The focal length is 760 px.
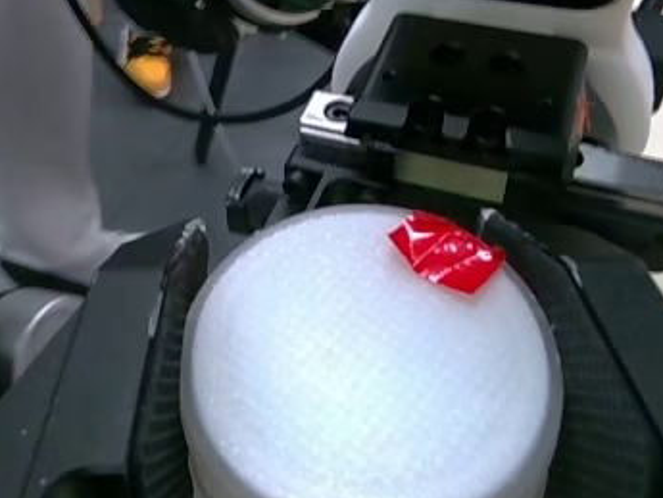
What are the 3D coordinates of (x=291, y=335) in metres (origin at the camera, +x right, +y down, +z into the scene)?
(-0.004, 0.009, 0.078)

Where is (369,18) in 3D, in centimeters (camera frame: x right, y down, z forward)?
(0.7, -4.5, 14.6)

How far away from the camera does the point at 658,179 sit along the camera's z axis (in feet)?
0.41

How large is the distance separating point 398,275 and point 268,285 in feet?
0.05

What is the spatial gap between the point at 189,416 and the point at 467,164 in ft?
0.23

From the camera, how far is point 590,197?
126mm

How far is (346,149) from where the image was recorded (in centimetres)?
13.2

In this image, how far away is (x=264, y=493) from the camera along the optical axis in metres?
0.07

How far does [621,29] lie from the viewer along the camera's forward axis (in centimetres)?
14.0

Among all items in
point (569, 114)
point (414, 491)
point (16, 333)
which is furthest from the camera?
point (16, 333)

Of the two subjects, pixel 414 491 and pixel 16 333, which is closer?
pixel 414 491

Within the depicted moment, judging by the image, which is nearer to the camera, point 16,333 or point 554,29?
point 554,29

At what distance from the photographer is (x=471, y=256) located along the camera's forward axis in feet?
0.28

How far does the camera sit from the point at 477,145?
0.12m

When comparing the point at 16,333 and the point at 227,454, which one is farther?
the point at 16,333

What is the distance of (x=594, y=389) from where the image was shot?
0.07m

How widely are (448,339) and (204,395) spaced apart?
2.5 cm

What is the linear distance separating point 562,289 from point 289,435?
0.103 feet

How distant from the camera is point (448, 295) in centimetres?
8.2

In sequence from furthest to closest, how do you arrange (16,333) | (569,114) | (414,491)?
1. (16,333)
2. (569,114)
3. (414,491)

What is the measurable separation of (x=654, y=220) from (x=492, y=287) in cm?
5.6

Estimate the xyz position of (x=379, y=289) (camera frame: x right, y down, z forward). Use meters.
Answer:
(0.005, 0.004, 0.083)

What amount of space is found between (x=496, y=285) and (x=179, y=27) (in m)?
0.28
